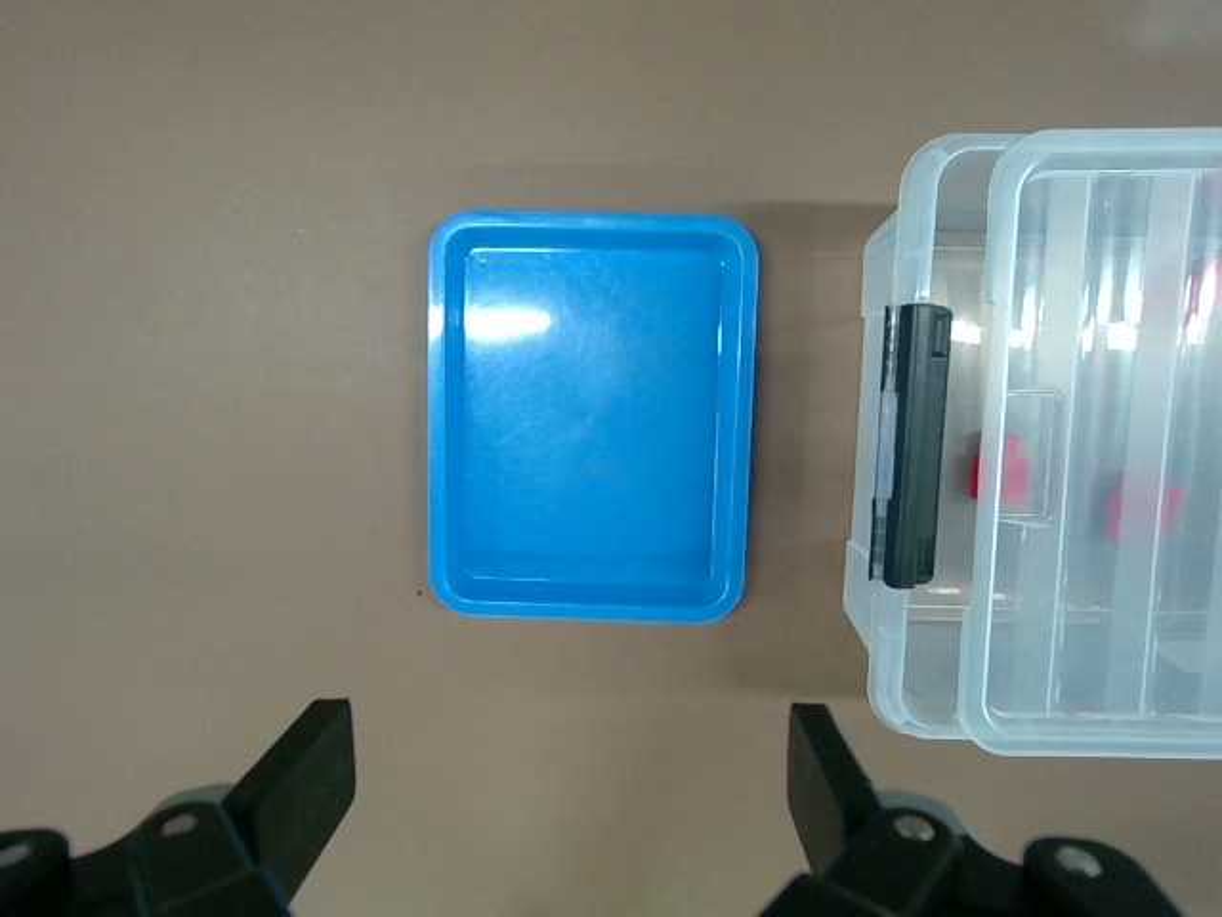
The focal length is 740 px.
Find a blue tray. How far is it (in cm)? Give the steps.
Position in the image: (594, 440)
Edge pixels: (586, 618), (595, 213)
Size in the image = sqrt((595 - 586)**2 + (618 - 213)**2) = 405 px
Real size ~ 33.3 cm
Distance = focal length * real size / size in the image = 740 * 33.3 / 405 = 60.8 cm
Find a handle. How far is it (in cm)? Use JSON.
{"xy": [911, 446], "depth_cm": 46.0}
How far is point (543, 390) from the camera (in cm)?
63.0
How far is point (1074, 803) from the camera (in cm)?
67.2
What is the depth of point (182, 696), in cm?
67.1
